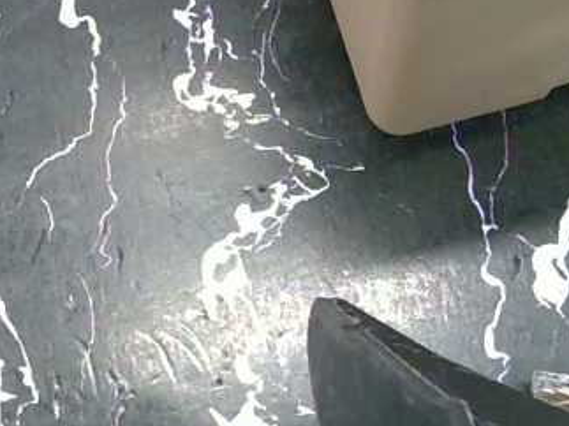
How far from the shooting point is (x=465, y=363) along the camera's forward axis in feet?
0.862

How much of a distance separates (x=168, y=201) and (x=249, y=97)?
0.049 meters

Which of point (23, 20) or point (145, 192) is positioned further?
point (23, 20)

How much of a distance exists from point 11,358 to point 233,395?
0.082 metres

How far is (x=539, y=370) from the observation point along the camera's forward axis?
261 millimetres

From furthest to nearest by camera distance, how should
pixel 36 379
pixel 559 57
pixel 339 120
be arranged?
pixel 339 120
pixel 36 379
pixel 559 57

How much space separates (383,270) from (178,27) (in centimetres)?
12.1

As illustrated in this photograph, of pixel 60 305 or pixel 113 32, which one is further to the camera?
pixel 113 32

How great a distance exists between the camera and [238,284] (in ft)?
0.890

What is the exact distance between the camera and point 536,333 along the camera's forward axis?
0.868 feet

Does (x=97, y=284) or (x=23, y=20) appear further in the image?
(x=23, y=20)

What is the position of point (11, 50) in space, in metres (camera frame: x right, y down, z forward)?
(-0.111, -0.067, 0.299)

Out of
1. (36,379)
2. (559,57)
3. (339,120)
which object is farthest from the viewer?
(339,120)

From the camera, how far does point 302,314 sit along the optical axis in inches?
10.55

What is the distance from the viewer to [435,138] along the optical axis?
28.2 cm

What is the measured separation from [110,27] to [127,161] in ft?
0.189

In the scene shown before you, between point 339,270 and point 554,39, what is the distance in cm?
9.8

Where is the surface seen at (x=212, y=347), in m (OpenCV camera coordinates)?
(-0.026, 0.047, 0.266)

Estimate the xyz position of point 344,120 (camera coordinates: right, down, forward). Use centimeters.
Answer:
(2.0, -3.3, 28.5)

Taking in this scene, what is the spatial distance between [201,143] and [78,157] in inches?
1.88

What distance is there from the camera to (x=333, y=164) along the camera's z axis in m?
0.281

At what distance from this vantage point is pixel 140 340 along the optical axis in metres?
0.267

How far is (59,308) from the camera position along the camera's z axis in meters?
0.271
